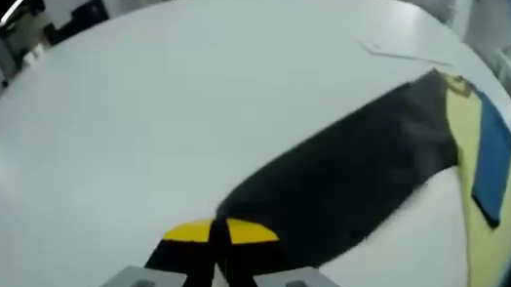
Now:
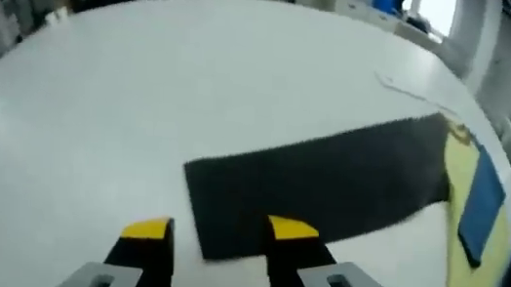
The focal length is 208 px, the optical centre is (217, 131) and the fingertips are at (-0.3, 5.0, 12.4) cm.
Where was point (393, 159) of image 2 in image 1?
[397, 133]
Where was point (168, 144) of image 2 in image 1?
[174, 159]
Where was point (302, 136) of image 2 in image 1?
[307, 130]
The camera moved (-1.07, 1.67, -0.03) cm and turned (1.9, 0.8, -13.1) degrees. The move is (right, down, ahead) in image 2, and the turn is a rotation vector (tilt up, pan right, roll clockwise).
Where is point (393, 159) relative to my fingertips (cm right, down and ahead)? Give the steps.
Match in image 1: (397, 133)
Lens distortion: too large to triangulate
Depth ≈ 16.4 cm
Right of the camera ≈ 19.2 cm
Down from the camera ≈ 3.0 cm
From the fingertips = (right, down, depth) - fingertips = (19.2, 3.0, 16.4) - (-0.3, 5.0, 12.4) = (19.5, -2.0, 4.0) cm
Between the fingers? no
